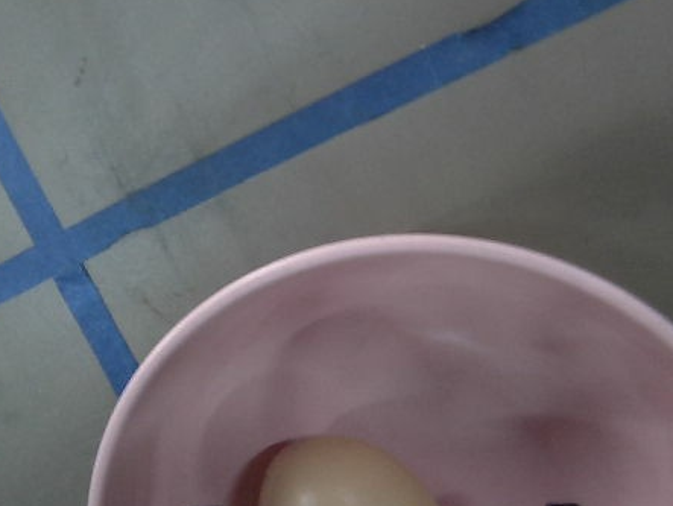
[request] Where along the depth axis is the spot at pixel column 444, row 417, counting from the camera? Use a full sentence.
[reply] The distance from the camera to the spot at pixel column 444, row 417 is 17.4 centimeters.
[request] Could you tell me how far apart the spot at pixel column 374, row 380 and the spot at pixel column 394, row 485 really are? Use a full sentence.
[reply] As the crow flies, the spot at pixel column 374, row 380 to the spot at pixel column 394, row 485 is 2.7 centimeters.
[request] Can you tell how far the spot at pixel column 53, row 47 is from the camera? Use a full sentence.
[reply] The spot at pixel column 53, row 47 lies at roughly 17.9 centimeters from the camera.
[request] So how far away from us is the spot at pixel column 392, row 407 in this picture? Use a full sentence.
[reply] The estimated depth of the spot at pixel column 392, row 407 from the camera is 17.5 centimeters.
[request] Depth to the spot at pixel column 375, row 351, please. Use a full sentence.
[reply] Seen from the camera, the spot at pixel column 375, row 351 lies at a depth of 17.0 centimeters.
